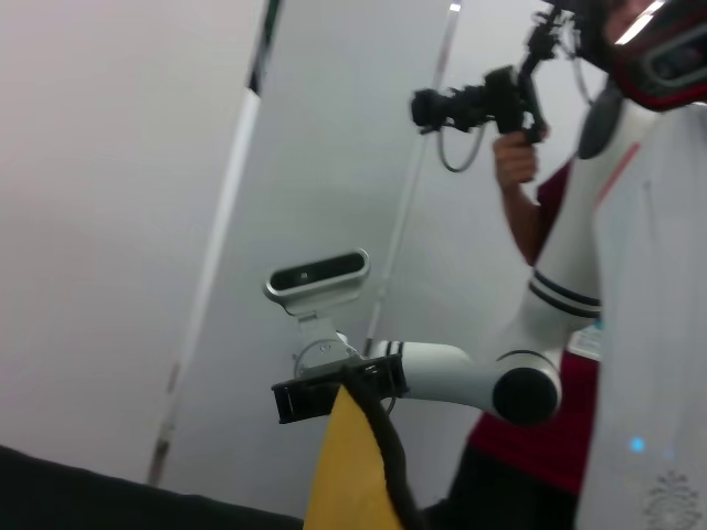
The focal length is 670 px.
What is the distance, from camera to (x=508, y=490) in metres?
1.156

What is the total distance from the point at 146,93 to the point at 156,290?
25.9 centimetres

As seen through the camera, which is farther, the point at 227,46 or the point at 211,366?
the point at 211,366

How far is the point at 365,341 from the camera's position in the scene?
1523mm

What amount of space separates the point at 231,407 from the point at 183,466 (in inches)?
6.26

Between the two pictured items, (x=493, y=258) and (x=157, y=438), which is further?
(x=493, y=258)

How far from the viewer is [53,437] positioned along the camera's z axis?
2.875 ft

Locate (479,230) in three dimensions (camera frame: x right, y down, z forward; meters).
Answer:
(0.313, -0.088, 1.574)

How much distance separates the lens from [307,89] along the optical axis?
1.449m

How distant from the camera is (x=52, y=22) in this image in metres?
0.838

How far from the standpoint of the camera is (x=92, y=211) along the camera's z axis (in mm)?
870

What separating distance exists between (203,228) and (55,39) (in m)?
0.293

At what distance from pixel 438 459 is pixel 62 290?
973mm

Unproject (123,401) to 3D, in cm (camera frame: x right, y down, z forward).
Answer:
(-29.7, 17.8, 90.2)

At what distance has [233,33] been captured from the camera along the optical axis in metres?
0.907

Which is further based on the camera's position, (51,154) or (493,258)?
(493,258)

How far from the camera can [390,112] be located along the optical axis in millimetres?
1503

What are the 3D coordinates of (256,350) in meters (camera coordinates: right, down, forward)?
(-0.194, 0.180, 1.462)

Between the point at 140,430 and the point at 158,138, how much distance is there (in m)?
0.391

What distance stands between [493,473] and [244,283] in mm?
631

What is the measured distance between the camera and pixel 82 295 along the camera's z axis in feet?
2.864
